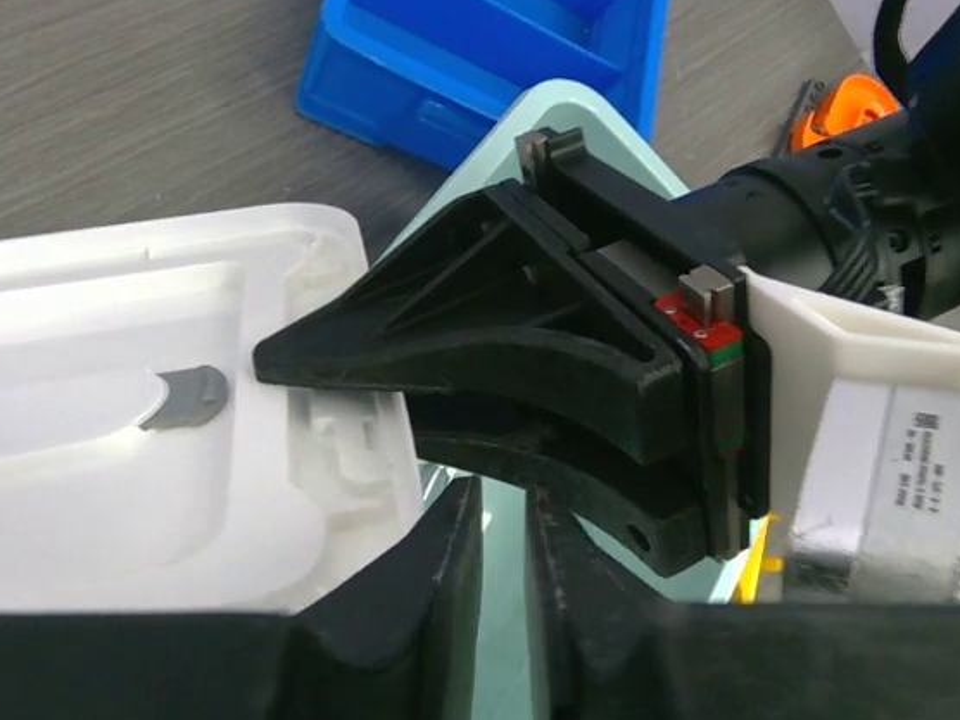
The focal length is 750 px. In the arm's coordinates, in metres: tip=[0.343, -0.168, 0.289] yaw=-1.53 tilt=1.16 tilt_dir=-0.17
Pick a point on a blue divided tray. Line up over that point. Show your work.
Blue divided tray: pixel (432, 50)
Going straight down, the gripper lands at: (272, 548)
Error right in the picture ≈ 0.073 m
Error up in the picture ≈ 0.317 m
Picture right, in the arm's axes = (cos(yaw), sin(yaw)) = (cos(-1.53), sin(-1.53)) = (0.041, -0.999)
Picture up, in the arm's axes = (-sin(yaw), cos(yaw)) = (0.999, 0.041)
Move = error right · picture right + error up · picture up = 0.073 · (0.041, -0.999) + 0.317 · (0.999, 0.041) = (0.320, -0.060) m
Goal = tip + move = (0.343, -0.168) + (0.320, -0.060) = (0.663, -0.228) m
Length of the move = √(0.320² + (-0.060)²) = 0.326 m
Lined up to begin with (within 0.02 m)? 0.326 ≥ 0.02, so no
